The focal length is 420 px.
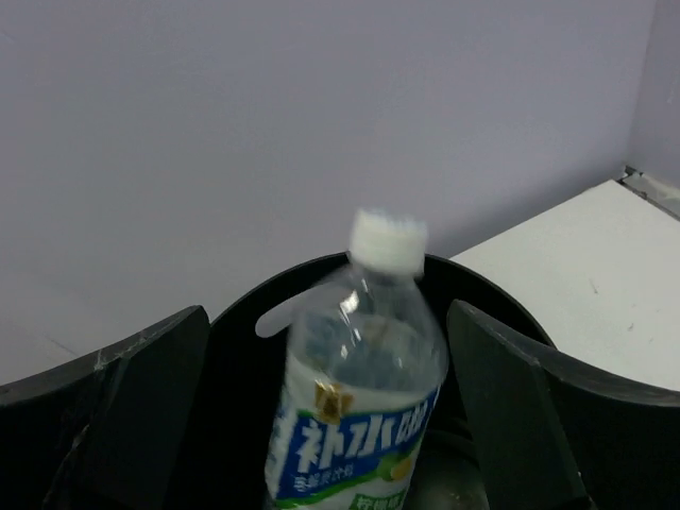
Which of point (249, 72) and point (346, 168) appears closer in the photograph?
point (249, 72)

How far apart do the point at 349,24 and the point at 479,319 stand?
12.84 inches

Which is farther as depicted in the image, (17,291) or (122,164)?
(17,291)

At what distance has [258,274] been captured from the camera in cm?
49.7

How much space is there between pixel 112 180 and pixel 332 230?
0.754ft

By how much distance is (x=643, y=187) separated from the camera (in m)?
0.538

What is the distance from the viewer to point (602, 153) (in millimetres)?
553

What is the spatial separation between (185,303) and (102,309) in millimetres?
88

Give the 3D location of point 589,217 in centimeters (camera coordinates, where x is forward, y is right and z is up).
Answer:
(52.1, 30.9, 5.1)

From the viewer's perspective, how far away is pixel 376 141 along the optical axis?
438 mm

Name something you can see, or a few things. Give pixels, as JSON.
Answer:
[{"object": "clear plastic bottle", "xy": [355, 403]}]

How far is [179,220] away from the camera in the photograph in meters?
0.424

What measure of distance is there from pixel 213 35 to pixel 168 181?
137 mm

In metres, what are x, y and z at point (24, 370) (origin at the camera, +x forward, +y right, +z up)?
(0.490, -0.374, -0.133)

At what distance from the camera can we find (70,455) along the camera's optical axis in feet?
0.244

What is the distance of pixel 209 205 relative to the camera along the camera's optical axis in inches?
16.70

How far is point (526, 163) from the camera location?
1.710 feet

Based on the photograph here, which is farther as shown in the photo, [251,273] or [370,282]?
[251,273]
